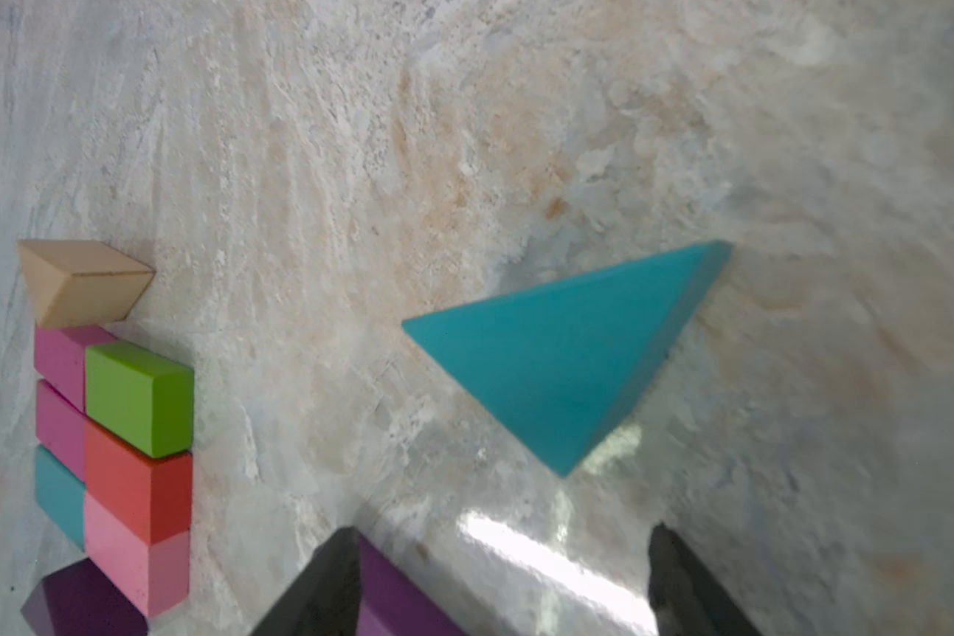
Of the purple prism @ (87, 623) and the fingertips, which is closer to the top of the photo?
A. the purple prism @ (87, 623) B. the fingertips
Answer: B
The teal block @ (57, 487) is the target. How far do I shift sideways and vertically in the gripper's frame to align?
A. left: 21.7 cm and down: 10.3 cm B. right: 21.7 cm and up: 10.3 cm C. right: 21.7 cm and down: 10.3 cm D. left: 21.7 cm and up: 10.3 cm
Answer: A
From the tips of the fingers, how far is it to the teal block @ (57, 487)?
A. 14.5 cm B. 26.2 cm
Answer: B
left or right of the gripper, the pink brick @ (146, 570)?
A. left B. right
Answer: A
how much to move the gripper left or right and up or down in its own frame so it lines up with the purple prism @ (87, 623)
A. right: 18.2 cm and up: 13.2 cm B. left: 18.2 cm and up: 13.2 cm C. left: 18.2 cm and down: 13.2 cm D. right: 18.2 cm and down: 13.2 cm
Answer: C
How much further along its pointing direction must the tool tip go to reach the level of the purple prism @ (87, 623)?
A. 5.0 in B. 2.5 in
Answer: B
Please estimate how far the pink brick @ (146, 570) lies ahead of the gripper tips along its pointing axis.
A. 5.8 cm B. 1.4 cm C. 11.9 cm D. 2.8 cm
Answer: A
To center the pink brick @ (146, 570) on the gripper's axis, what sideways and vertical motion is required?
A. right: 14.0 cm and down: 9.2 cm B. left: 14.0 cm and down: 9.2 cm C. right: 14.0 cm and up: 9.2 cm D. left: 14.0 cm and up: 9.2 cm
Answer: B
